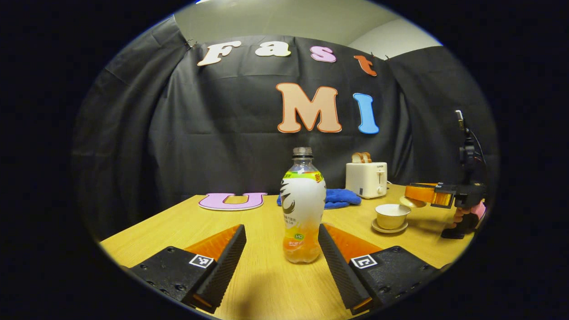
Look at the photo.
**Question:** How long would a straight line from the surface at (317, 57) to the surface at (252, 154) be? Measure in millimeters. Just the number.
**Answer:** 932

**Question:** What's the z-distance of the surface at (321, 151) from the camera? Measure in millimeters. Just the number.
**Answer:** 788

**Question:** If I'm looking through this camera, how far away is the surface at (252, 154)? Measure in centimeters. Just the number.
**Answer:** 75.3

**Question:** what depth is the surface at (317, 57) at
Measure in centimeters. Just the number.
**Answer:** 80.8

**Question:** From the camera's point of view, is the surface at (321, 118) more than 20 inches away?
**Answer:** Yes.

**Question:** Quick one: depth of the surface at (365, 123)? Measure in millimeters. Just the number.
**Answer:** 810

